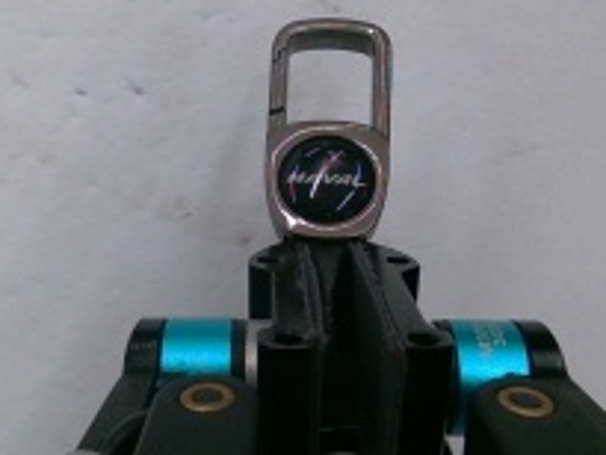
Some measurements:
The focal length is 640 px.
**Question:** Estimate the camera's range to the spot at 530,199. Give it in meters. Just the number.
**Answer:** 0.153

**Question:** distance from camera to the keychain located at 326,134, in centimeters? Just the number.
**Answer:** 11.4

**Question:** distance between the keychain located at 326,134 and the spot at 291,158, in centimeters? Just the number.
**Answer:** 0.7

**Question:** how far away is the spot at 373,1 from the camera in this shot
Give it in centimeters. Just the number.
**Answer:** 16.4

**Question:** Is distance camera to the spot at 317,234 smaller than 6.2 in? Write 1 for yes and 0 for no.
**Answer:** 1

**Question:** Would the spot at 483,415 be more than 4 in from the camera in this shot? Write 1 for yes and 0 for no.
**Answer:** 0

